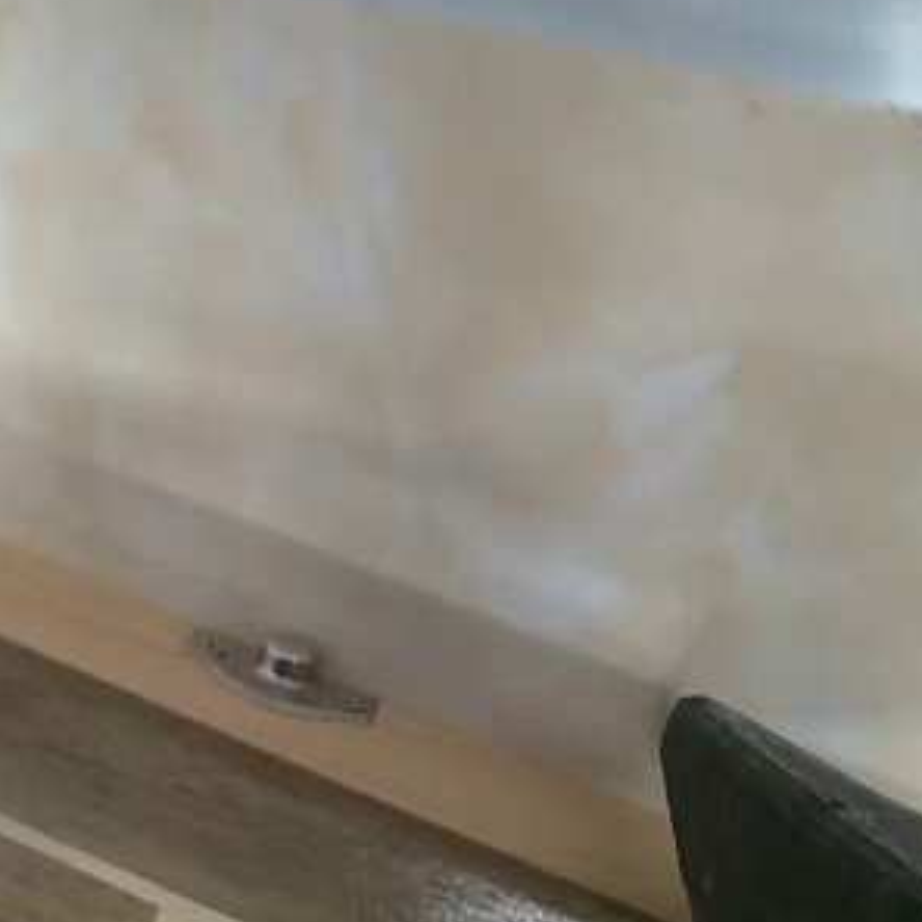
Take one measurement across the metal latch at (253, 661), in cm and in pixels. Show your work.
Real size ≈ 2.6 cm
Edge pixels: (188, 640), (374, 702)
Size in the image = √((374 - 188)² + (702 - 640)²) = 196 px
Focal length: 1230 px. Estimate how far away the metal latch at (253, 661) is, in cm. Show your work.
Depth = focal length · real size / size in the image = 1230 · 2.6 / 196 = 16.3 cm
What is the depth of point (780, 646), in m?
0.146
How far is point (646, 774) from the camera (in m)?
0.156
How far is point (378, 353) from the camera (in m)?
0.148
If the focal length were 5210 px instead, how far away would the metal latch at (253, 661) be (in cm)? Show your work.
Depth = focal length · real size / size in the image = 5210 · 2.6 / 196 = 69.1 cm
